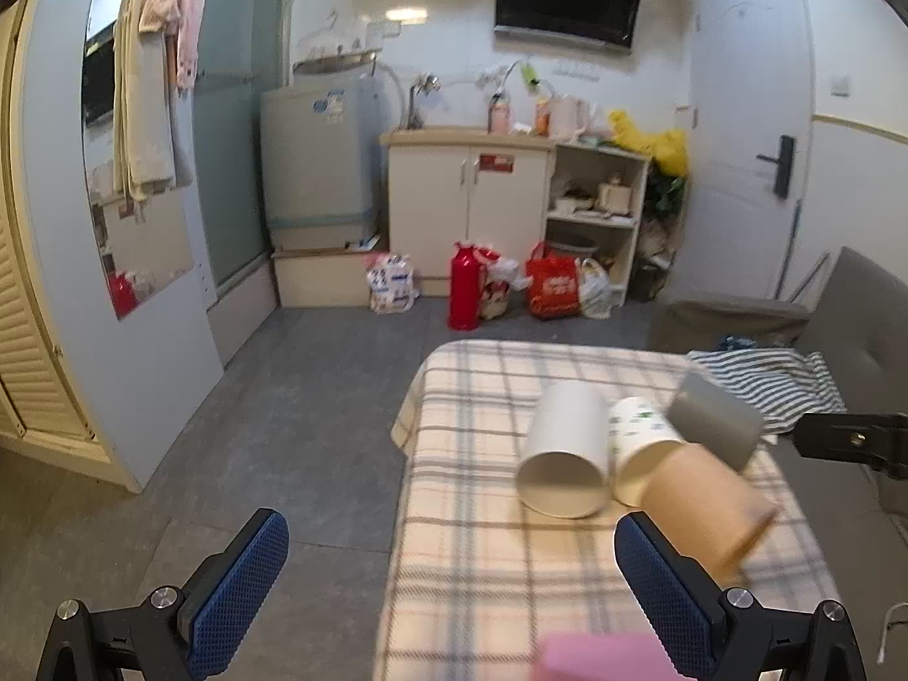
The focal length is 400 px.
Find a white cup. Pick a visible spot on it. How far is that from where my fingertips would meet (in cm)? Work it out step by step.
Where the fingertips would meet: at (448, 504), depth: about 13.1 cm
White cup: at (564, 448), depth: about 25.9 cm
Ahead = object depth - fingertip depth = 25.9 - 13.1 = 12.8 cm
Right of the fingertips: about 7.8 cm
Down from the fingertips: about -0.2 cm
Total distance = sqrt(ahead^2 + right^2 + down^2) = sqrt(12.8^2 + 7.8^2 + (-0.2)^2) = 15.0 cm
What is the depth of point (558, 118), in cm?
144.6
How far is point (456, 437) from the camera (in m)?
0.363
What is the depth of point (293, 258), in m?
1.661
